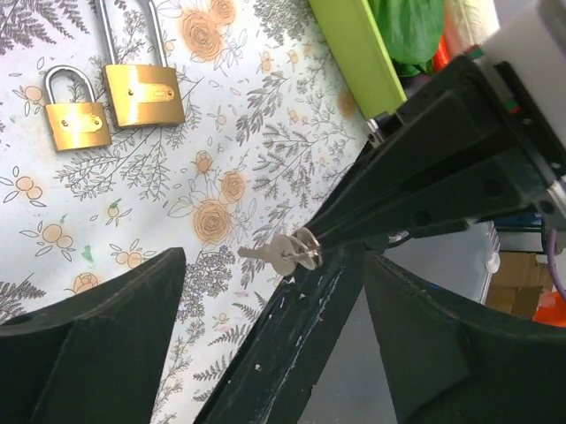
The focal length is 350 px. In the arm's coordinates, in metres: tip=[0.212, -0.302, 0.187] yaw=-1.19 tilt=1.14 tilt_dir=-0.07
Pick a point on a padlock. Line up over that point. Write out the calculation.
Padlock: pixel (80, 125)
Going straight down, the gripper lands at: (127, 250)
Error right in the picture: about -0.042 m
Error up in the picture: about 0.087 m
Picture right, in the arm's axes = (cos(yaw), sin(yaw)) = (cos(-1.19), sin(-1.19)) = (0.372, -0.928)
Picture up, in the arm's axes = (-sin(yaw), cos(yaw)) = (0.928, 0.372)
Move = error right * picture right + error up * picture up = -0.042 * (0.372, -0.928) + 0.087 * (0.928, 0.372) = (0.065, 0.071) m
Goal = tip + move = (0.212, -0.302) + (0.065, 0.071) = (0.277, -0.231) m
Length of the move = sqrt(0.065^2 + 0.071^2) = 0.096 m
Lined up to begin with (within 0.02 m)? 0.096 >= 0.02, so no
